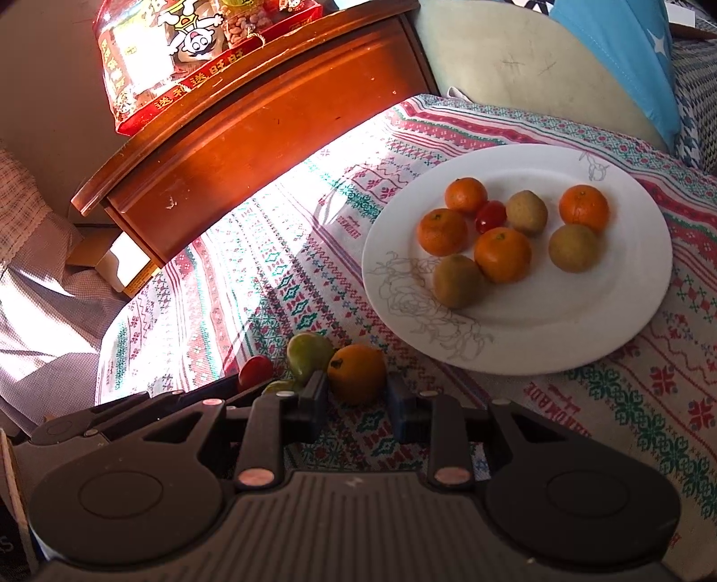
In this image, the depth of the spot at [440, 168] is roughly 10.0 inches.
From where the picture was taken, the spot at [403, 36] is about 12.9 inches away.
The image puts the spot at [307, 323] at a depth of 8.8 inches.
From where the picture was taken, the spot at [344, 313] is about 8.4 inches away.
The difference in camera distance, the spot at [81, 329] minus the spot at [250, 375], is 8.6 inches.
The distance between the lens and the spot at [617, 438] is 3.9 inches.
